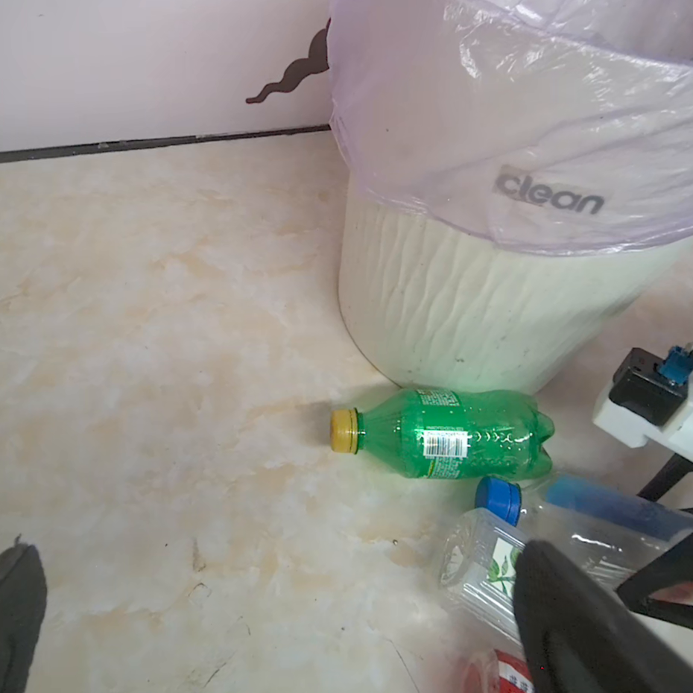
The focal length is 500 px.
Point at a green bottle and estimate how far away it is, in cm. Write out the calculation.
Location: (441, 434)
Edges: (330, 431), (549, 436)
Size in pixels = √((549 - 330)² + (436 - 431)²) = 219 px
Actual size ≈ 15.9 cm
Distance = focal length · actual size / size in pixels = 500 · 15.9 / 219 = 36.3 cm
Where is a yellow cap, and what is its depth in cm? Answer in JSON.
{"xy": [342, 418], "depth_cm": 37.3}
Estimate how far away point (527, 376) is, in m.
0.383
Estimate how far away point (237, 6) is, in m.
0.581
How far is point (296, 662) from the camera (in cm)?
32.1
